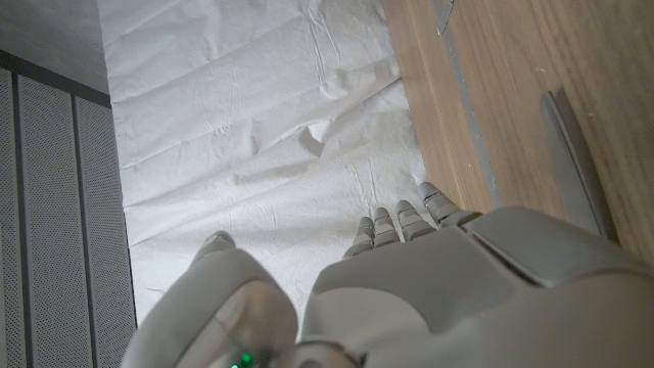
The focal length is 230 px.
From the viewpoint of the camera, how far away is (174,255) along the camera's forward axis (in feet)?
2.08

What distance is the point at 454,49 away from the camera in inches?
9.89

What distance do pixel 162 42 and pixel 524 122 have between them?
3.063 feet

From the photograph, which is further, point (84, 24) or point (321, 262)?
point (84, 24)

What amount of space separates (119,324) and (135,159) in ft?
3.29

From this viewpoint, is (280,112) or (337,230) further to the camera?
(280,112)

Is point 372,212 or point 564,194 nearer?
point 564,194

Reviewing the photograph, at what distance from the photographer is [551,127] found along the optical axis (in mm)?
134

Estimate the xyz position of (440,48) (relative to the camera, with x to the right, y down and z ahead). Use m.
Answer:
(0.141, -0.169, 0.283)

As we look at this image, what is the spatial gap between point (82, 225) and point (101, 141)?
43.9 cm

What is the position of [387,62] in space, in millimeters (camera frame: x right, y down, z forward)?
(146, -298, 554)

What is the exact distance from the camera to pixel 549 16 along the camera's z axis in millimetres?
130

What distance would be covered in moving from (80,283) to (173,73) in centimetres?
107.6

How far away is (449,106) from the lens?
0.30 m

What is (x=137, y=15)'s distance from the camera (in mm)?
732

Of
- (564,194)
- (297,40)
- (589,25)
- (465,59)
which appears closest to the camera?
(589,25)

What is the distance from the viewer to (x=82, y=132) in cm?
118.9

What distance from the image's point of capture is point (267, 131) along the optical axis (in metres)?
0.62

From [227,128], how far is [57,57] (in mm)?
1155

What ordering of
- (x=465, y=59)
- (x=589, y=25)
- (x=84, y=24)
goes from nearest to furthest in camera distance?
1. (x=589, y=25)
2. (x=465, y=59)
3. (x=84, y=24)

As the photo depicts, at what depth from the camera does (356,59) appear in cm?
57.3

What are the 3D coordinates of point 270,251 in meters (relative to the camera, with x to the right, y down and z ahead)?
(-0.144, 0.130, 0.565)

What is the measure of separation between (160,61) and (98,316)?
1.18 m
